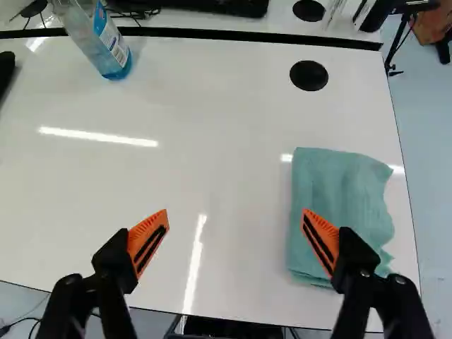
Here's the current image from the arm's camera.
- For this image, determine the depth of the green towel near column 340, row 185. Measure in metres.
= 0.300
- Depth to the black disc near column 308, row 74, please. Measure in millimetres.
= 396
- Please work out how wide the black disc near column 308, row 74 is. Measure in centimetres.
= 9.0
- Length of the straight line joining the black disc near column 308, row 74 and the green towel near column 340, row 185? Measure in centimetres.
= 27.4
